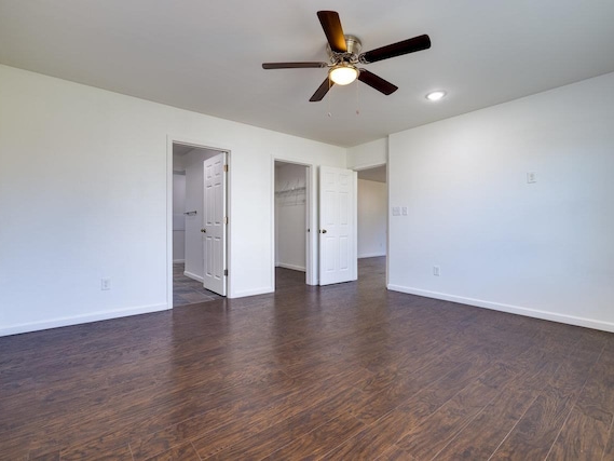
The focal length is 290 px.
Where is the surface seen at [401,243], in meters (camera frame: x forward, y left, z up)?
(4.53, -1.46, -0.20)

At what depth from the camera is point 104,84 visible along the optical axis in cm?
298

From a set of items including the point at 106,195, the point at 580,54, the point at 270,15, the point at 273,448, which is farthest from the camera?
the point at 106,195

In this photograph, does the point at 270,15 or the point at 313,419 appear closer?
the point at 313,419

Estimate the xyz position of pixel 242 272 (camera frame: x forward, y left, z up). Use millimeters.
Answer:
(4179, 923, -599)

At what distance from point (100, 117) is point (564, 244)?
503 centimetres

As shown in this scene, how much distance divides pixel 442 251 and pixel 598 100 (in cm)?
217

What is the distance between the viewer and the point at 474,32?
220 cm

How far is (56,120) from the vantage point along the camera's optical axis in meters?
2.86

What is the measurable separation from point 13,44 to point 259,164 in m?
2.65

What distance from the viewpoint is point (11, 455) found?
1.29 metres

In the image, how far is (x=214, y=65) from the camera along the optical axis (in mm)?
2629

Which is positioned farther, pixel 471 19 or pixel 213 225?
pixel 213 225

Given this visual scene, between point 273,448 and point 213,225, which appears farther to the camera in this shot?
point 213,225

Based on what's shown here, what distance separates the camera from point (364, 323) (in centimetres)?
309

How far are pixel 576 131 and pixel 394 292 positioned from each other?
2.84 metres

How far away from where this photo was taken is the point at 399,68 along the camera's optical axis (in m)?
2.67

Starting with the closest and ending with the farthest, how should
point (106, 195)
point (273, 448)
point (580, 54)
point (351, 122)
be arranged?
point (273, 448) → point (580, 54) → point (106, 195) → point (351, 122)

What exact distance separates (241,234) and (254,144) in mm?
1338

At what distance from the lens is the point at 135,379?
1947 mm

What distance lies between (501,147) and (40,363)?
489 centimetres

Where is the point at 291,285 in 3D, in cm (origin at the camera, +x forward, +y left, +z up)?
(500, 26, -94)

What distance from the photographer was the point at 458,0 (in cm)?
189
